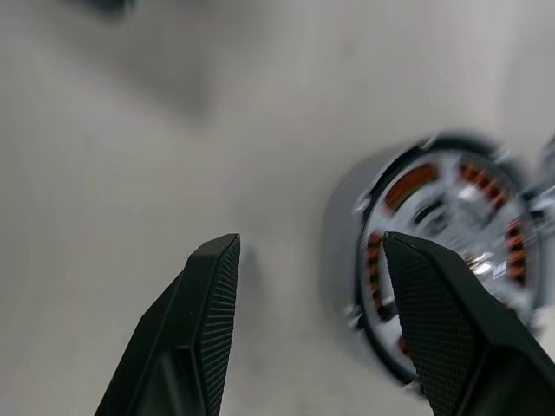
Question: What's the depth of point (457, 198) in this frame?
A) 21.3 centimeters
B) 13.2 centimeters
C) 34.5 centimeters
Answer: B) 13.2 centimeters

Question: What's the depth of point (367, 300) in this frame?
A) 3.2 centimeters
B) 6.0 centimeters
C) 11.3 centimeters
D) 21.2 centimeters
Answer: C) 11.3 centimeters

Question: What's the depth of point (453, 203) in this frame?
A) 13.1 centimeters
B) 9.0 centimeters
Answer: A) 13.1 centimeters

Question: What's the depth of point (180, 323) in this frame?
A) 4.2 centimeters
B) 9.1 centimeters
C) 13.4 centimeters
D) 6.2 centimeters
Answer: D) 6.2 centimeters

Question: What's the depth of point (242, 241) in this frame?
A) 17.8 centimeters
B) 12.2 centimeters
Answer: B) 12.2 centimeters

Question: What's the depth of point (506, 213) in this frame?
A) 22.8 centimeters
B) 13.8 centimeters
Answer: B) 13.8 centimeters

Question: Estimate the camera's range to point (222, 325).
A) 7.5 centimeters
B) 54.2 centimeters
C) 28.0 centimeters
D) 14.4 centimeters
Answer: A) 7.5 centimeters

